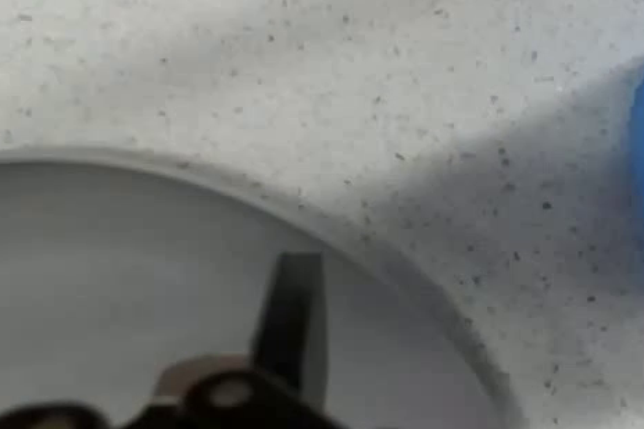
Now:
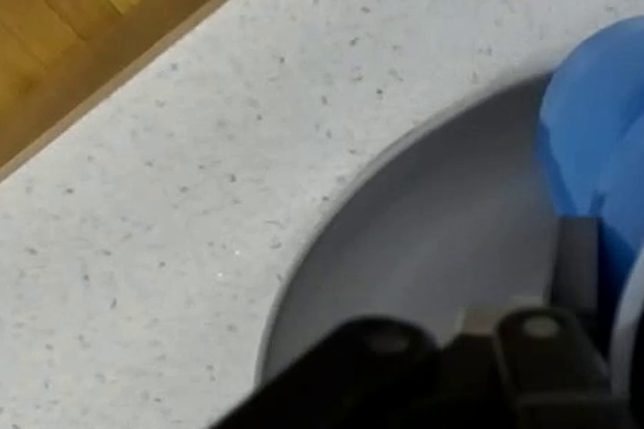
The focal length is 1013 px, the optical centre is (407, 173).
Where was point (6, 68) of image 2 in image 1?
out of view
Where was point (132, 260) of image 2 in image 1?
out of view
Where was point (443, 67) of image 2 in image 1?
out of view
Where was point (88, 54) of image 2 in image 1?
out of view
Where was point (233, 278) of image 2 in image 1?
out of view
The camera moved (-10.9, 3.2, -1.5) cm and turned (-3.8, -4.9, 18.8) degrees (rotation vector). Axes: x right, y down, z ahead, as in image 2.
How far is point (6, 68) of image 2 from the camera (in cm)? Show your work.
In image 1: out of view, so can't triangulate
Depth ≈ 120.5 cm
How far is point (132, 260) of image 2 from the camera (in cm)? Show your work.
In image 1: out of view, so can't triangulate
Depth ≈ 33.1 cm
